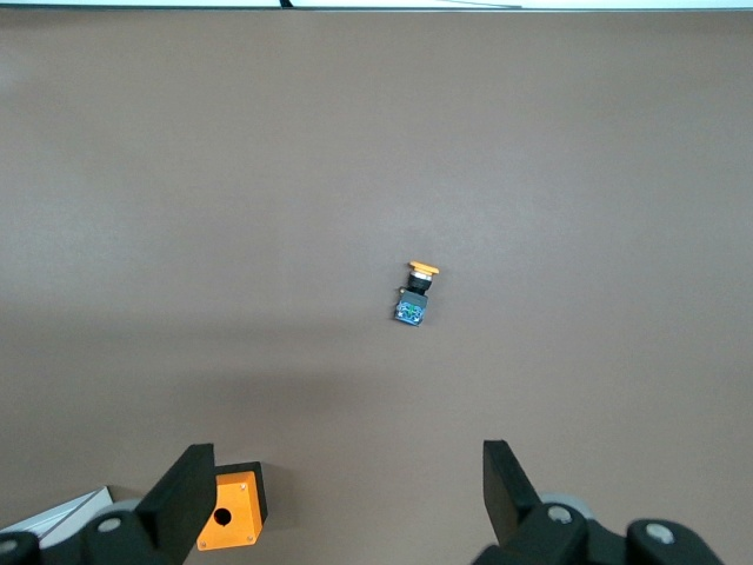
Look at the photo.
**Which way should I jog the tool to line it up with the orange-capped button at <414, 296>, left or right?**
right

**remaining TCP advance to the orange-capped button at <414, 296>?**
approx. 413 mm

